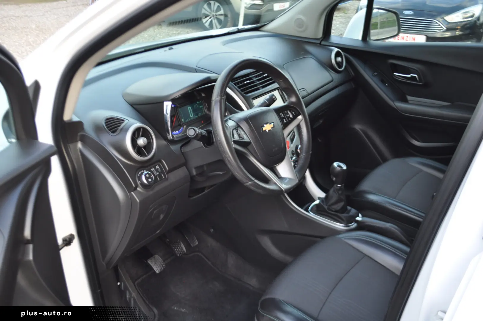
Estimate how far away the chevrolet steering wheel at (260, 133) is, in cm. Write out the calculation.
Endpoints: (260, 58), (261, 194)
True span ≈ 36.8 cm
Span in the image = √((261 − 260)² + (194 − 58)²) = 136 px
Focal length ≈ 480 px
Distance = focal length × true span ÷ span in the image = 480 × 36.8 ÷ 136 = 129.9 cm
